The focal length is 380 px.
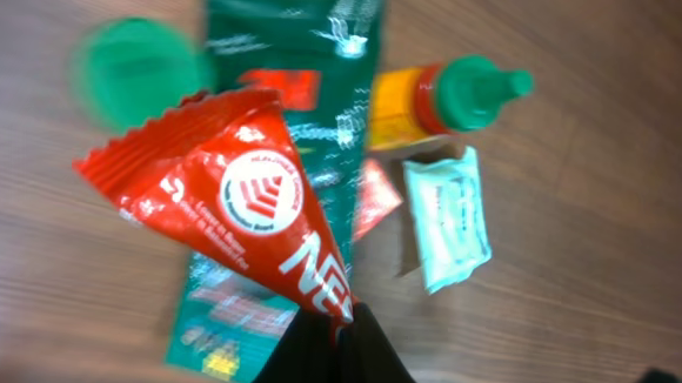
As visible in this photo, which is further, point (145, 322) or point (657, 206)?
point (657, 206)

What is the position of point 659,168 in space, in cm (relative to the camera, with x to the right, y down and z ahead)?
(44.4, -3.2, 53.2)

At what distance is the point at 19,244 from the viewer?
0.258 metres

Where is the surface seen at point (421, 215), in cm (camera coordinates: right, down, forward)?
(7.5, 2.2, 35.7)

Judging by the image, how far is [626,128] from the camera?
19.75 inches

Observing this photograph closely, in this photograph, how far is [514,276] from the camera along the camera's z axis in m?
0.436

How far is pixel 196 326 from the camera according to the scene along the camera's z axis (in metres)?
0.292

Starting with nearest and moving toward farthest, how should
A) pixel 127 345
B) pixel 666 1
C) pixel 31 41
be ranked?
pixel 31 41 → pixel 127 345 → pixel 666 1

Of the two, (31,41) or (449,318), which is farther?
(449,318)

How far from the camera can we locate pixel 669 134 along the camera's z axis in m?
0.538

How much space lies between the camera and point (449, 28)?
1.261 ft

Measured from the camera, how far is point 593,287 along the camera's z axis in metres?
0.492

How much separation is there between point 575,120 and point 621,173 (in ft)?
0.365

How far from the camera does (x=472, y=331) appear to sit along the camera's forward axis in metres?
0.418

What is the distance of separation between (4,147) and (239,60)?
6.64 inches

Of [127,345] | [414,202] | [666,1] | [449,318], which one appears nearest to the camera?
[127,345]

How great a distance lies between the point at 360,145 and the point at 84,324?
0.811 feet

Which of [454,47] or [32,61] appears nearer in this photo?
[32,61]

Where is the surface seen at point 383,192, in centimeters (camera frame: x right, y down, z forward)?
(3.8, 0.0, 33.7)

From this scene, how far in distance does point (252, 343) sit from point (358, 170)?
16.0 cm

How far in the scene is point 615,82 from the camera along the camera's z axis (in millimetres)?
490

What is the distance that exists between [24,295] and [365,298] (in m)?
0.266

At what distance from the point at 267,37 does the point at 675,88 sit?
58.4 centimetres
